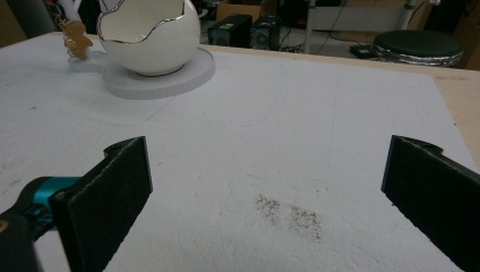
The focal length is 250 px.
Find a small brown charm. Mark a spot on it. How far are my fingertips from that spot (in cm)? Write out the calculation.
Where the fingertips would meet: at (259, 150), depth ≈ 11.2 cm
Small brown charm: at (77, 42), depth ≈ 38.1 cm
Forward = object depth − fingertip depth = 38.1 − 11.2 = 26.9 cm
Right of the fingertips ≈ -26.2 cm
Down from the fingertips ≈ -15.2 cm
Total distance = √(forward² + right² + down²) = √(26.9² + (-26.2)² + (-15.2)²) = 40.5 cm
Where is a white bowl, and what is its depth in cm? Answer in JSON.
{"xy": [144, 17], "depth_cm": 37.2}
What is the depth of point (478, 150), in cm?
23.3
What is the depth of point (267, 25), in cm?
169.6
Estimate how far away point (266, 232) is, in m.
0.173
